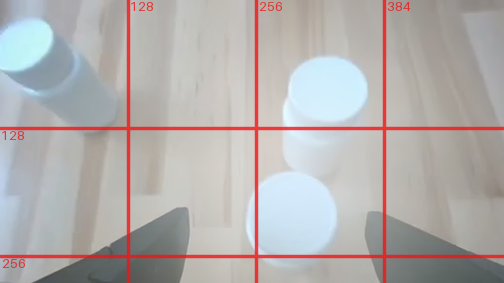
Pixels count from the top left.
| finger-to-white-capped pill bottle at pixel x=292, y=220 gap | 1.2 cm |
